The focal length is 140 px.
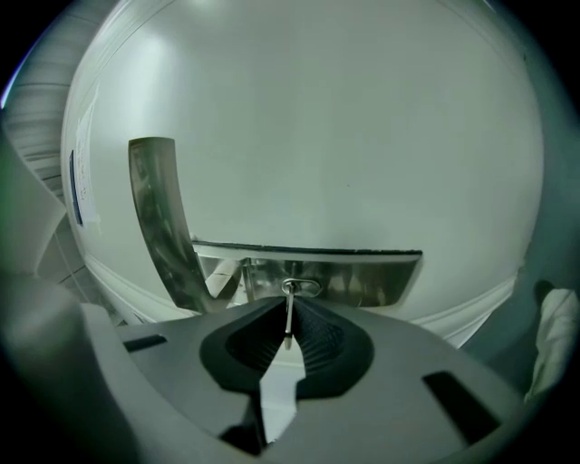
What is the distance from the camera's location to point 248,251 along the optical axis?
0.399ft

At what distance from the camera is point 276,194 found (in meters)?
0.109

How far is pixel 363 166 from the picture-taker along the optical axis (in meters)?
0.094

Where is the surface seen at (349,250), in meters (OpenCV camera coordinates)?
(0.053, 0.019, 0.120)

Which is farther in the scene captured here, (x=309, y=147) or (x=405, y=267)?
(x=405, y=267)

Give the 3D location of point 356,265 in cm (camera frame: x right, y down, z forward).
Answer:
(6.1, 3.3, 11.8)

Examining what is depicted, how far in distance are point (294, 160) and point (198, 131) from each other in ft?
0.301

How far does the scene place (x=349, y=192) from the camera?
103 mm

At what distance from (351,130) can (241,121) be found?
8.6cm

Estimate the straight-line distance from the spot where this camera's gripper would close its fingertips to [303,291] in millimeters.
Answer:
32

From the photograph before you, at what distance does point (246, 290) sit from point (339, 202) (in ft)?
0.410

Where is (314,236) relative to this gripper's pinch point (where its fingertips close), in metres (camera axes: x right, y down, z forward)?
(0.027, -0.047, 0.012)

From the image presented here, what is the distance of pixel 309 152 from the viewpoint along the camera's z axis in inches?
3.74

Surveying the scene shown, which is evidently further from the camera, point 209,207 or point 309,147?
point 209,207

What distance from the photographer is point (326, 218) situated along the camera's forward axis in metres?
0.112

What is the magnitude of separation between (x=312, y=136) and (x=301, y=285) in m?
0.130

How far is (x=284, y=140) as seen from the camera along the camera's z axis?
0.305 feet

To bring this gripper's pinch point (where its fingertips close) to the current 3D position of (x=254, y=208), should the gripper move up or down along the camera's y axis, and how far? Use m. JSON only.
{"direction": "up", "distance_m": 0.071}

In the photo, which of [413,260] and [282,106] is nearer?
[282,106]

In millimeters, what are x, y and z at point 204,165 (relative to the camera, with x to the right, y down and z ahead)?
(-77, -58, 103)

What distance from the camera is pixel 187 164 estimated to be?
0.103m

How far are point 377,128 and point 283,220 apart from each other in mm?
109

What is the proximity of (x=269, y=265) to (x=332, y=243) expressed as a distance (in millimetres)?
62

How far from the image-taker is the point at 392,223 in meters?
0.108

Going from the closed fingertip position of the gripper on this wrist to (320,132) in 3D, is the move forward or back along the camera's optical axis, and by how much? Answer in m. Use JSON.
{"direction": "back", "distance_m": 0.018}
